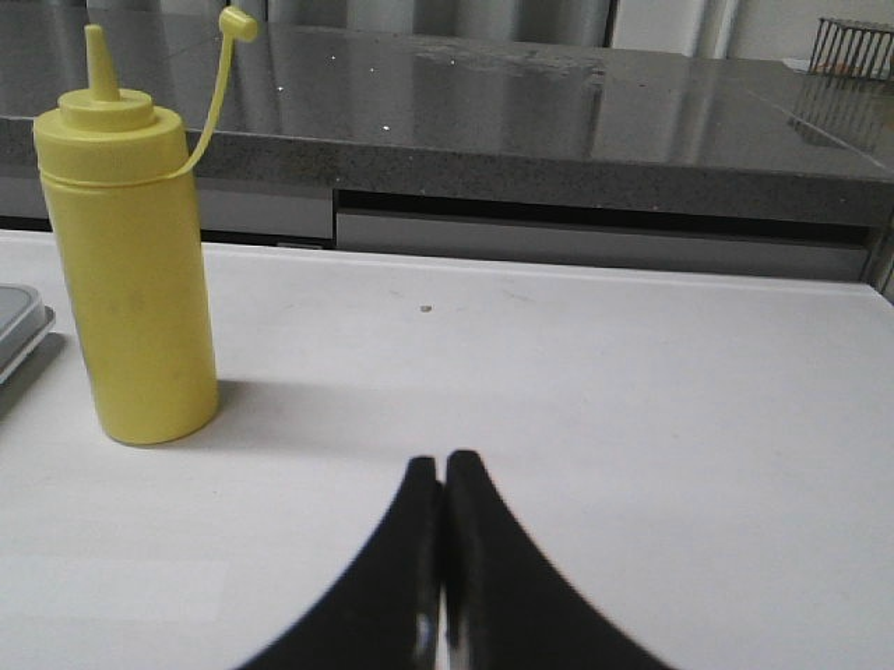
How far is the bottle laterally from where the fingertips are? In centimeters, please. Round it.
14 centimeters left.
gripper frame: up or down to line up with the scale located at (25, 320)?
Down.
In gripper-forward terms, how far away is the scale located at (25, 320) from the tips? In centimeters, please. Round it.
Approx. 27 centimeters.
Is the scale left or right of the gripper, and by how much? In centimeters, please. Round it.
24 centimeters left.
